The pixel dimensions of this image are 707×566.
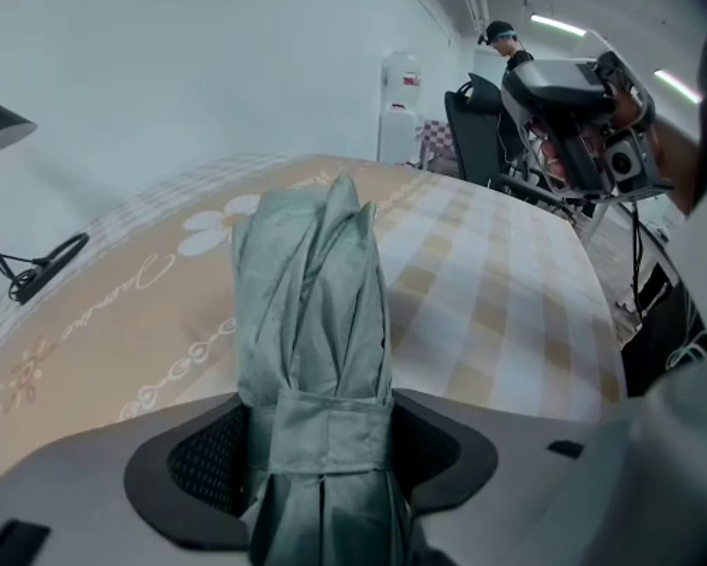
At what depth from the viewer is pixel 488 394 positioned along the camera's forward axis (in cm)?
12.7

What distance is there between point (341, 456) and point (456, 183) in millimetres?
490

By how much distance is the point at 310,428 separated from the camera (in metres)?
0.070

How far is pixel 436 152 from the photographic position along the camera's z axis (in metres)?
2.349

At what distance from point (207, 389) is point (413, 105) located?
6.528 feet

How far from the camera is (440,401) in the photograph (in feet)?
0.247

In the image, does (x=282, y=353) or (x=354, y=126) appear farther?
(x=354, y=126)

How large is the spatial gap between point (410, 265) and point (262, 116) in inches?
36.95

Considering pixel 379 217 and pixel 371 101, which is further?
pixel 371 101

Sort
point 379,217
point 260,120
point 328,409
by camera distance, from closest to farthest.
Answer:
point 328,409, point 379,217, point 260,120

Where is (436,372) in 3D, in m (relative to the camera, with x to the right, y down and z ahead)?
(0.057, 0.060, 0.138)

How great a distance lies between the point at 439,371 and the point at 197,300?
0.684 ft

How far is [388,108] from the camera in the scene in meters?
1.402

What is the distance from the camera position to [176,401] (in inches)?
4.02

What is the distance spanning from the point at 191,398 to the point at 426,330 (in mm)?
176

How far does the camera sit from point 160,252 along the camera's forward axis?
0.695 feet

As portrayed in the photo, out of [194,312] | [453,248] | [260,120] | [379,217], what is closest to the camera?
[194,312]

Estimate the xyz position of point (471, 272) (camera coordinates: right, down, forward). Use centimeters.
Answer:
(12.2, -1.1, 21.3)

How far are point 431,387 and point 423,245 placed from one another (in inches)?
6.22

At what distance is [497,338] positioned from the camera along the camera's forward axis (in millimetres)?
158

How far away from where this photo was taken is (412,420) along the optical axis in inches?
2.76

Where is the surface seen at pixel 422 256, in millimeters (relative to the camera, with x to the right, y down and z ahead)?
(73, -28, 226)

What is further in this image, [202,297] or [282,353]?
[202,297]
